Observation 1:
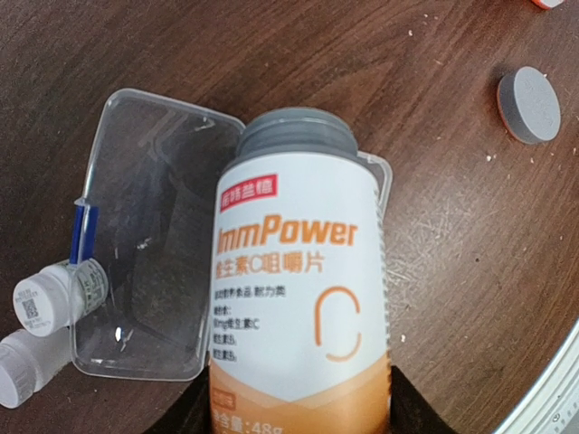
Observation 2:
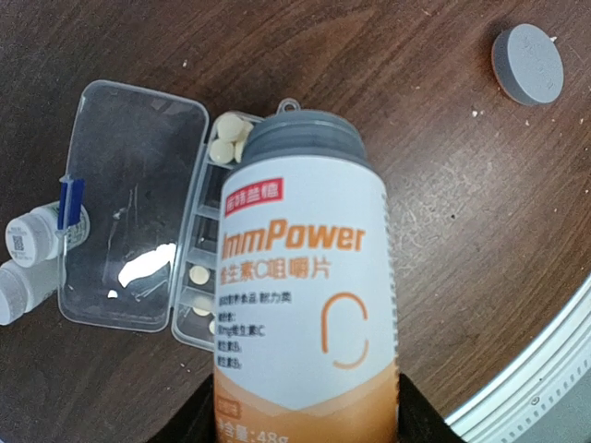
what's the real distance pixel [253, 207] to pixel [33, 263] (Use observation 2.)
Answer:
~13.0 centimeters
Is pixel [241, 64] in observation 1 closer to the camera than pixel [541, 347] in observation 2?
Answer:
Yes
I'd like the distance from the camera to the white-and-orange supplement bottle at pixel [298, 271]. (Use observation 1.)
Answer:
~6.6 centimeters
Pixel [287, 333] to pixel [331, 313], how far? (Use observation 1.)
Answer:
~1.0 centimeters
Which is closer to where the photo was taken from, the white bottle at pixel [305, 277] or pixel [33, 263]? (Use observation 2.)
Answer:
The white bottle at pixel [305, 277]
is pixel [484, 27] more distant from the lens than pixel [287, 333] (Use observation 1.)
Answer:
Yes
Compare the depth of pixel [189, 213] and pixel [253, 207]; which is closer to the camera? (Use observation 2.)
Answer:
Pixel [253, 207]
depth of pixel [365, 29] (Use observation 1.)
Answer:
~14.7 centimeters
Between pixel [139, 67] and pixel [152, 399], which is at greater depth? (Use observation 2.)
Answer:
Pixel [152, 399]
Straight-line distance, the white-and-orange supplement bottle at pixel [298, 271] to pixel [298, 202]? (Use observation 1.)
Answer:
~1.6 centimeters
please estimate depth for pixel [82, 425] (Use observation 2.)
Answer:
~20.2 centimeters
